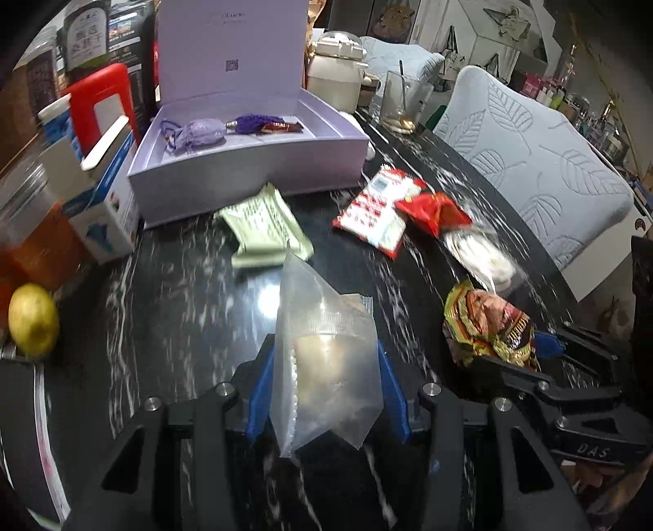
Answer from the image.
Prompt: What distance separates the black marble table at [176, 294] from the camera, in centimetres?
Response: Approximately 15.4 centimetres.

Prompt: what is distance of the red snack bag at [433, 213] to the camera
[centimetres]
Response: Its depth is about 20.2 centimetres.

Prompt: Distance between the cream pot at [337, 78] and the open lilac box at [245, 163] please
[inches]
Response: Approximately 10.3 inches.

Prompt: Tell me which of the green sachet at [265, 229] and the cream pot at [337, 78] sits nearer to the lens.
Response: The green sachet is closer to the camera.

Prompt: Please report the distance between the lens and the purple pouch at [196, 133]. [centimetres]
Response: That's 24.2 centimetres.

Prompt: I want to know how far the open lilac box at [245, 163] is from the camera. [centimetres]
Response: I'd estimate 18.5 centimetres.

